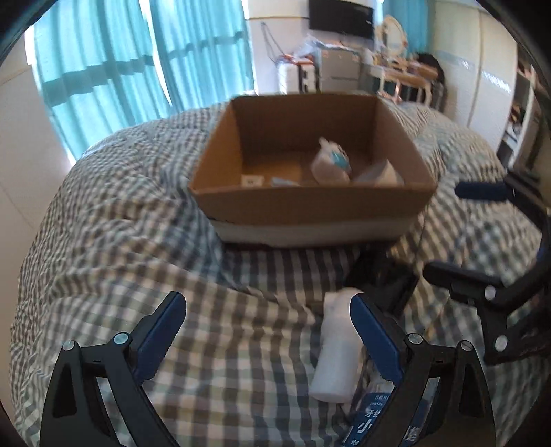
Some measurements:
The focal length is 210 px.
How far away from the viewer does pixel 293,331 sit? 178 millimeters.
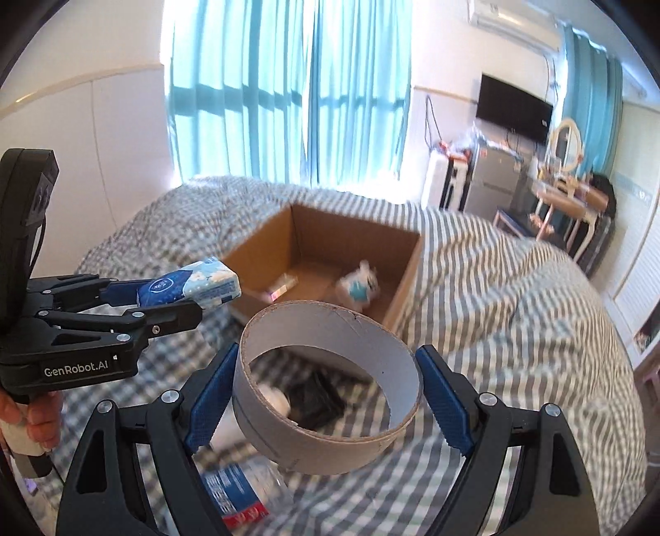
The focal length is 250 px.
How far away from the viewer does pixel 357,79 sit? 1768 millimeters.
